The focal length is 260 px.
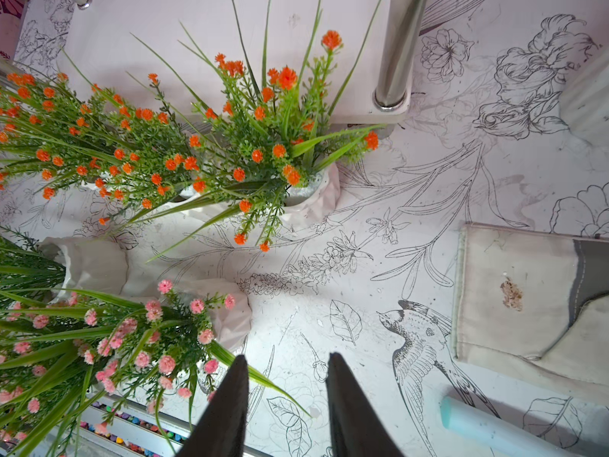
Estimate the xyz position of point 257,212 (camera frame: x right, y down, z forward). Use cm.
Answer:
(-3.6, -1.2, 19.1)

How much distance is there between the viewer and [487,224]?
28.3cm

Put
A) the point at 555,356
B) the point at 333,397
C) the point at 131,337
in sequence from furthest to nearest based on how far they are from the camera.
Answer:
the point at 555,356 > the point at 131,337 > the point at 333,397

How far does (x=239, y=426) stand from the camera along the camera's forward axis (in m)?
0.079

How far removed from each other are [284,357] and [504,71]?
15.44 inches

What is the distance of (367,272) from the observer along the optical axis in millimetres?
301

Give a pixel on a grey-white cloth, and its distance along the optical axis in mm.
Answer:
(545, 301), 261 mm

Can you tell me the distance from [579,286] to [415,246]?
0.458ft

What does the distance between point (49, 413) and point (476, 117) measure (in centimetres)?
49.3

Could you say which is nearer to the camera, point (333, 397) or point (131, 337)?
point (333, 397)

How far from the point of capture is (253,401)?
1.013 ft

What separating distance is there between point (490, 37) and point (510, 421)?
376 mm

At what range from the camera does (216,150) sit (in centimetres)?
18.8

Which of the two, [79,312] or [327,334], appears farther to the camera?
[327,334]

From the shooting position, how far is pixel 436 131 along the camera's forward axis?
30.5cm

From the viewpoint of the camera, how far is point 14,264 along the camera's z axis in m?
0.253

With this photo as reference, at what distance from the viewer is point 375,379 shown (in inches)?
11.23

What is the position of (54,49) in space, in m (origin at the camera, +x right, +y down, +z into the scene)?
(-0.505, -0.336, 0.475)
